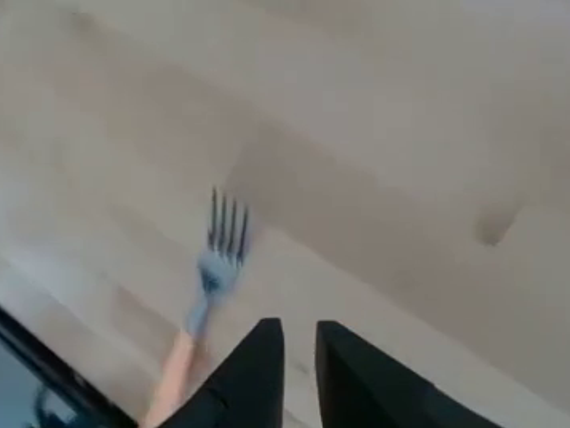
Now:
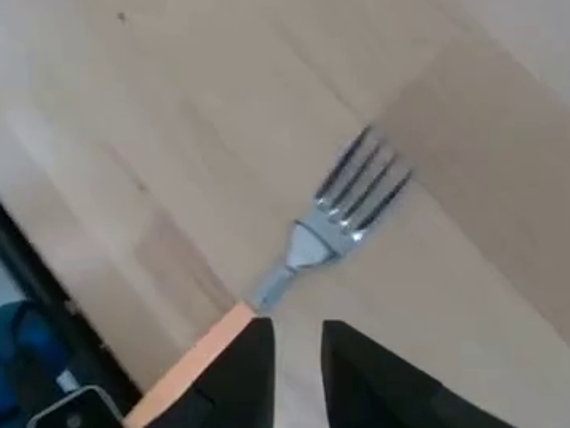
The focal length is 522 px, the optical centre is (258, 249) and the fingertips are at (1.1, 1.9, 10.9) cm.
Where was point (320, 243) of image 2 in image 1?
[218, 276]
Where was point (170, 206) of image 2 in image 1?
[123, 282]
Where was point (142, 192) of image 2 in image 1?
[103, 278]
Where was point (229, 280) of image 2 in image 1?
[172, 320]
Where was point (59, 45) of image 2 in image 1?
[25, 191]
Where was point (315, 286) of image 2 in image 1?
[225, 306]
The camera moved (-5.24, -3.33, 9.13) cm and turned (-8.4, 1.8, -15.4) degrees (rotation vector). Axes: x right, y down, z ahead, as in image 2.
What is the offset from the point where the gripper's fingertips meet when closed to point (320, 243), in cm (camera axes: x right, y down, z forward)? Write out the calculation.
In image 1: (218, 276)
Lens distortion: small
Corrected for the turn = (218, 276) rotated by (8.4, -1.8, 15.4) degrees = (206, 186)
Disparity in x = 206 - 320 = -114 px
Pixels from centre = 206 - 258 = -52 px
Depth = (focal length * move right - pixels from centre * move ahead) / disparity = (522 * (-5.24) - (-52) * 9.13) / (-114) = (-2735.28 - (-474.76)) / (-114) = -2260.52 / (-114) = 19.8 cm
Right of the camera = (x - centre x) * depth / focal length = (320 - 258) * 19.8 / 522 = 2.4 cm
Down from the camera = (y - centre y) * depth / focal length = (243 - 249) * 19.8 / 522 = -0.2 cm
From the fingertips = (right, down, depth) - fingertips = (2.4, -0.2, 19.8) - (1.1, 1.9, 10.9) = (1.3, -2.1, 8.9) cm
Between the fingers? no
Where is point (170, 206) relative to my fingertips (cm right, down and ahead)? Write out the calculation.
In image 1: (123, 282)
Lens distortion: small
Corrected for the turn = (123, 282) rotated by (8.4, -1.8, 15.4) degrees = (111, 166)
Disparity in x = 111 - 170 = -59 px
Pixels from centre = 111 - 258 = -147 px
Depth = (focal length * move right - pixels from centre * move ahead) / disparity = (522 * (-5.24) - (-147) * 9.13) / (-59) = (-2735.28 - (-1342.11)) / (-59) = -1393.17 / (-59) = 23.6 cm
Right of the camera = (x - centre x) * depth / focal length = (170 - 258) * 23.6 / 522 = -4.0 cm
Down from the camera = (y - centre y) * depth / focal length = (206 - 249) * 23.6 / 522 = -1.9 cm
From the fingertips = (right, down, depth) - fingertips = (-4.0, -1.9, 23.6) - (1.1, 1.9, 10.9) = (-5.1, -3.8, 12.7) cm
Between the fingers? no
